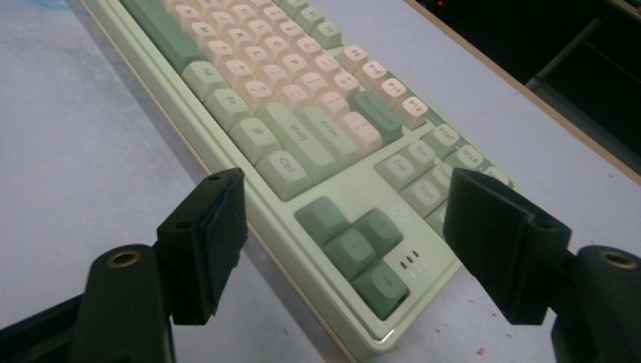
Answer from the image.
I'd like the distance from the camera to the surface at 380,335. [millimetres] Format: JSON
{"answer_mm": 127}

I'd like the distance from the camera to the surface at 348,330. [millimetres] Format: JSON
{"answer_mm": 130}

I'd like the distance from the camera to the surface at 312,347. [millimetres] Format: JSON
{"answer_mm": 136}

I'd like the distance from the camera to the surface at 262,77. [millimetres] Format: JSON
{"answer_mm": 190}

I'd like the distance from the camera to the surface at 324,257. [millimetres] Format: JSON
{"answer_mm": 138}

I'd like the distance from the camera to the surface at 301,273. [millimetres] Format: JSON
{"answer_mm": 138}

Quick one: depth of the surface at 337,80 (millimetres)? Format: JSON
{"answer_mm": 204}

